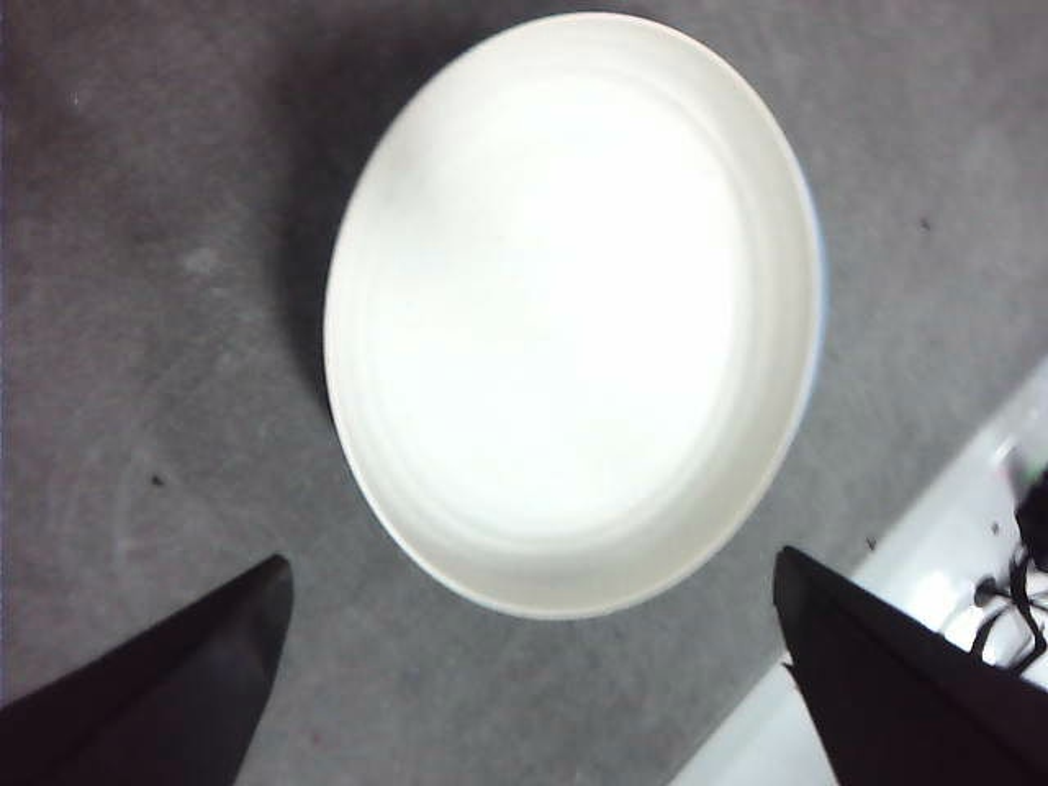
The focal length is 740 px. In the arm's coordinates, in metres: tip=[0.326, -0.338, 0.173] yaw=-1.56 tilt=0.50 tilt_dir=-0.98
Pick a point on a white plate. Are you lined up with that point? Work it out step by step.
White plate: pixel (573, 320)
Going straight down, the gripper lands at: (370, 452)
Offset right in the picture ≈ 0.079 m
Offset up in the picture ≈ 0.043 m
Picture right, in the arm's axes = (cos(yaw), sin(yaw)) = (cos(-1.56), sin(-1.56)) = (0.011, -1.000)
Picture up, in the arm's axes = (-sin(yaw), cos(yaw)) = (1.000, 0.011)
Move = offset right * picture right + offset up * picture up = 0.079 * (0.011, -1.000) + 0.043 * (1.000, 0.011) = (0.044, -0.079) m
New position = tip + move = (0.326, -0.338) + (0.044, -0.079) = (0.370, -0.417) m
Length of the move = sqrt(0.044^2 + (-0.079)^2) = 0.090 m
Lined up (within 0.02 m)? 0.090 >= 0.02, so no
